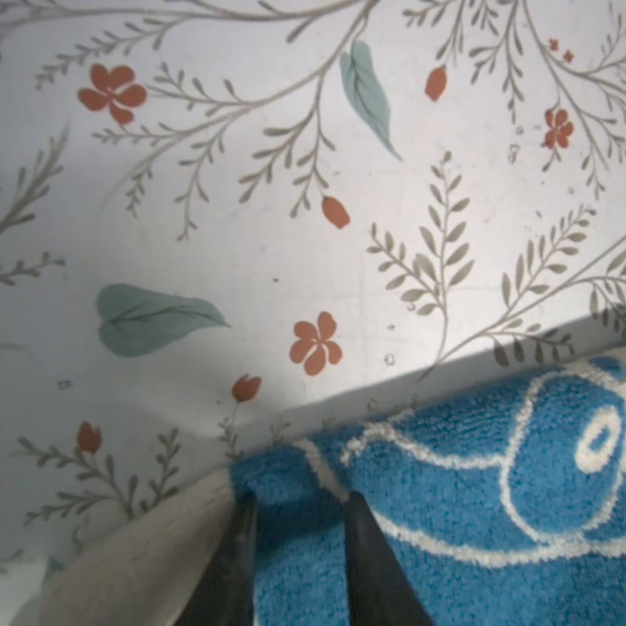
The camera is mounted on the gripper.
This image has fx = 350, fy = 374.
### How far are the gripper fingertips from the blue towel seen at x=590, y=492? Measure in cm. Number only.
9.8

